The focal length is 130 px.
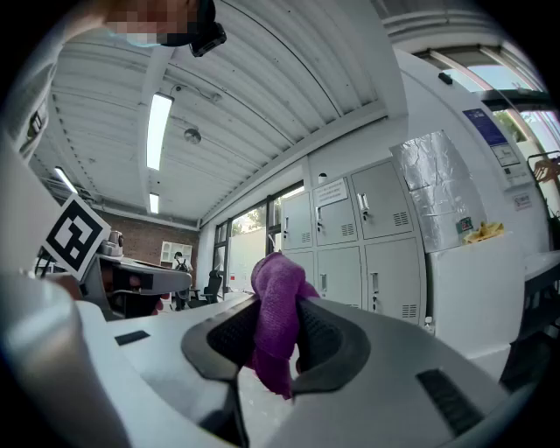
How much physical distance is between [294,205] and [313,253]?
1.372ft

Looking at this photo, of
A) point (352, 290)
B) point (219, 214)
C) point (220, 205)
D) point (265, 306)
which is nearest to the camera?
point (265, 306)

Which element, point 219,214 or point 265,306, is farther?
point 219,214

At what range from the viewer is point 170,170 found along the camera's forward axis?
6.248 feet

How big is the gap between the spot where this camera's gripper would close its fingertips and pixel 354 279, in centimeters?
69.8

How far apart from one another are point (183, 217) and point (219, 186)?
239.8 cm

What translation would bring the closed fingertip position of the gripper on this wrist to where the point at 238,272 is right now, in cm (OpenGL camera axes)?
(-60.5, -60.2, -175.5)

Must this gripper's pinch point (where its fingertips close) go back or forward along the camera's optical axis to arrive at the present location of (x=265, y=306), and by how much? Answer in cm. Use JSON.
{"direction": "back", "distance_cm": 2.2}

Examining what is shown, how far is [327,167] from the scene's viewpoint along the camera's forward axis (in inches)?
56.07

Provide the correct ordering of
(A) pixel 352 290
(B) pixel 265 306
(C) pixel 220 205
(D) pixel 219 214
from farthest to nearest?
(D) pixel 219 214
(C) pixel 220 205
(A) pixel 352 290
(B) pixel 265 306

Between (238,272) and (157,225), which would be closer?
(238,272)

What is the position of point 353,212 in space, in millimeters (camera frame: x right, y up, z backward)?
(428, 95, -713)

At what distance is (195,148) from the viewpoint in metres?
1.585

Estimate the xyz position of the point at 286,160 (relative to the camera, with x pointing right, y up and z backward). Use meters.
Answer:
(0.098, 0.977, -1.779)

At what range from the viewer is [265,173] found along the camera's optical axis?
6.742ft

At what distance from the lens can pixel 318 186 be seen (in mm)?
921

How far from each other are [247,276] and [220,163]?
6.212 feet

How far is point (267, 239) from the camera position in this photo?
2.207 m

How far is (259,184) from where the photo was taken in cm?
231.5

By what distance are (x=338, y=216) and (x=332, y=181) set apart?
0.258 metres

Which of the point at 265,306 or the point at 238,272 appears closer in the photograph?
the point at 265,306

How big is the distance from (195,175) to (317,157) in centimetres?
215.6

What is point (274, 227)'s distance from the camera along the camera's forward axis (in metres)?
2.194

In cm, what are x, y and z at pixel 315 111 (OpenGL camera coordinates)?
(42.0, 137.7, -123.3)

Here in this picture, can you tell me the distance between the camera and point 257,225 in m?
2.687

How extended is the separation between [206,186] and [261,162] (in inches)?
53.91

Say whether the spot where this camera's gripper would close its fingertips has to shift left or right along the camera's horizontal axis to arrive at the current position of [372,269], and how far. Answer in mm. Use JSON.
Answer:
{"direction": "right", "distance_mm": 478}
